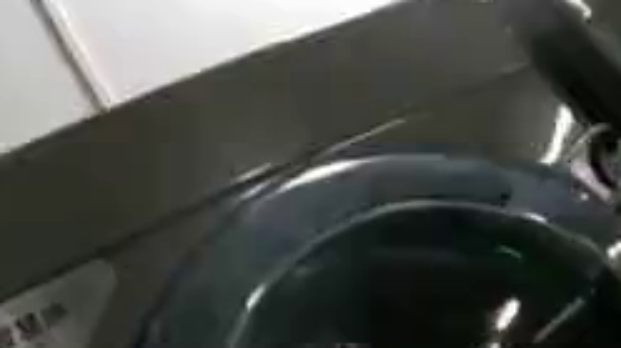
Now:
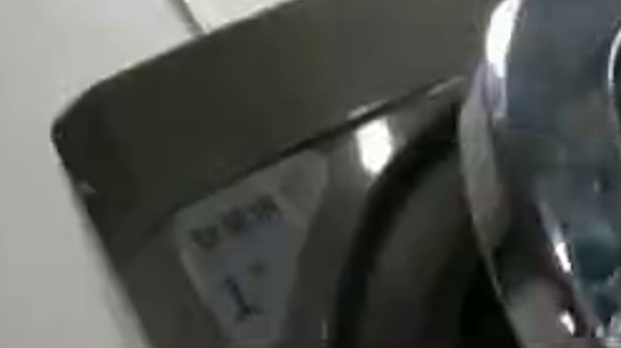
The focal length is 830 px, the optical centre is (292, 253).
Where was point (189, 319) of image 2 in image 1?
out of view
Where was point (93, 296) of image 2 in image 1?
out of view
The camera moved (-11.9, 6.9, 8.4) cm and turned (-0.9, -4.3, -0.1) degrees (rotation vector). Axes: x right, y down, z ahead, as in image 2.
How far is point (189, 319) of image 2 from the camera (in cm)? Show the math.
Match in image 1: out of view, so can't triangulate
Depth ≈ 56.8 cm
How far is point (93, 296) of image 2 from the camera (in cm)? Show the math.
Match in image 1: out of view, so can't triangulate
Depth ≈ 142.6 cm
